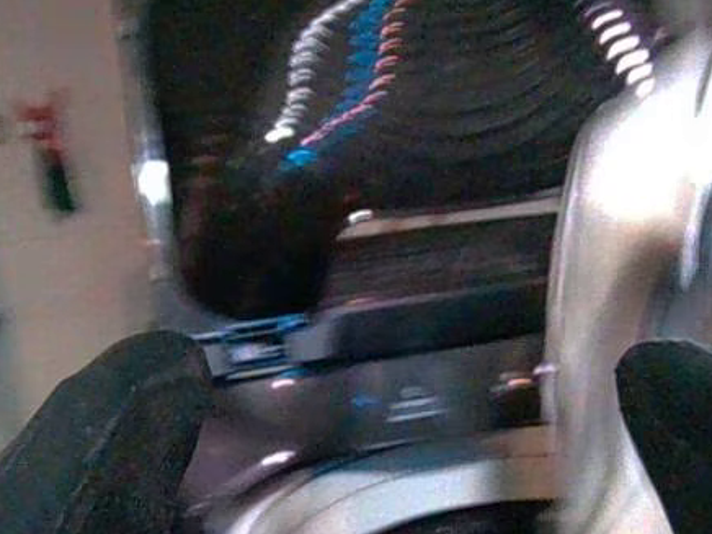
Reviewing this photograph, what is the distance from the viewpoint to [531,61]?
568 mm

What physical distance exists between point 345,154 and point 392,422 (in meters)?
0.232

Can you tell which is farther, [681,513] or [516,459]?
[516,459]

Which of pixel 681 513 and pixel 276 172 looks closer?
pixel 681 513

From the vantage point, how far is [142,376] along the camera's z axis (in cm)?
7.9

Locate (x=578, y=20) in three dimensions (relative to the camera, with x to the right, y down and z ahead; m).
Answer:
(0.189, -0.209, 0.573)

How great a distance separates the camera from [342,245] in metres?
0.559

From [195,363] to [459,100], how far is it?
505 mm

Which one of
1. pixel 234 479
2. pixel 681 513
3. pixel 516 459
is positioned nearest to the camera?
pixel 681 513

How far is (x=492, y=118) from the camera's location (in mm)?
567

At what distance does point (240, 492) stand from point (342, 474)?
0.335 feet

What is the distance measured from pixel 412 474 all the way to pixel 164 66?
0.402m

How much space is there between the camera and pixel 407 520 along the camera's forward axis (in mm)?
596

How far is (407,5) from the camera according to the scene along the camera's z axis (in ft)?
1.814

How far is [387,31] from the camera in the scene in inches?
21.72

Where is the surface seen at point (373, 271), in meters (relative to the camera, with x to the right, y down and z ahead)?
(0.014, 0.004, 0.564)

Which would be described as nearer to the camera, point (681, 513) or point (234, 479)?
point (681, 513)

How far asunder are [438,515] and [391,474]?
0.069 m

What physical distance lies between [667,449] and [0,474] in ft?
0.266

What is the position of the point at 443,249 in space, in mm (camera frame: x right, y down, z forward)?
(75, -15, 574)

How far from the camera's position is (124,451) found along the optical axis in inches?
2.77

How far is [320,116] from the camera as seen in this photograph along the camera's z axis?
55.0cm

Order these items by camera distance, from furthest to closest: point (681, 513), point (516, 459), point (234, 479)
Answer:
point (516, 459)
point (234, 479)
point (681, 513)
